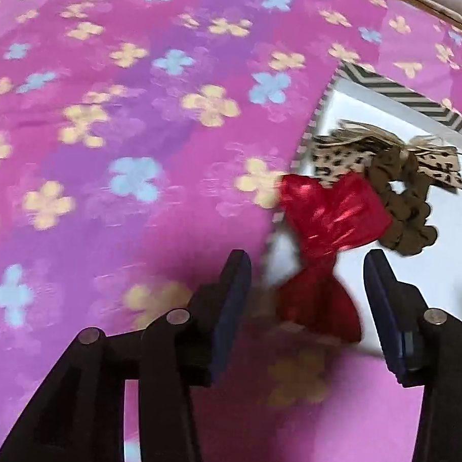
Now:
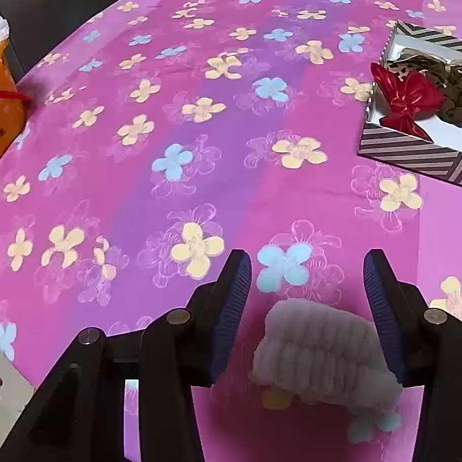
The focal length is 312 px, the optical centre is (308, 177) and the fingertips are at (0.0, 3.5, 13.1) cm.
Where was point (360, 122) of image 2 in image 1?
[255, 254]
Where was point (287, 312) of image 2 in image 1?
out of view
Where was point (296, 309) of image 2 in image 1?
out of view
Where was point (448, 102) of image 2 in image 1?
[394, 225]
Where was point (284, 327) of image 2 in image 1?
out of view
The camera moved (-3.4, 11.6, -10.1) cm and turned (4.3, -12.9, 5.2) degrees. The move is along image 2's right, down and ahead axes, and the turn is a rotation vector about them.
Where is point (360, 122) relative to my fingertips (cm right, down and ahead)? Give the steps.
In image 1: (255, 254)
Lens distortion: small
With the camera's turn undone = (255, 254) rotated by (-4.3, 12.9, -5.2) degrees = (334, 280)
Disparity in y = 280 - 122 = 158 px
Pixels from centre = 280 - 177 = 103 px
Depth = (focal length * move down - pixels from centre * move ahead) / disparity = (312 * 11.6 - 103 * (-10.1)) / 158 = (3619.2 - (-1040.3)) / 158 = 4659.5 / 158 = 29.5 cm
Right of the camera = (x - centre x) * depth / focal length = (360 - 308) * 29.5 / 312 = 4.9 cm
Down from the camera = (y - centre y) * depth / focal length = (122 - 177) * 29.5 / 312 = -5.2 cm
From the fingertips = (right, down, depth) - fingertips = (4.9, -5.2, 29.5) - (0.0, 3.5, 13.1) = (4.9, -8.7, 16.4) cm
If I closed now, would that point be between the fingertips? no
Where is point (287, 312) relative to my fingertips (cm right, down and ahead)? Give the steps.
In image 1: out of view, so can't triangulate
Depth by eye: about 15.0 cm
Right of the camera: about -1.1 cm
Down from the camera: about 7.0 cm
From the fingertips = (right, down, depth) - fingertips = (-1.1, 7.0, 15.0) - (0.0, 3.5, 13.1) = (-1.1, 3.5, 1.9) cm
If I closed now, would that point be between the fingertips? no
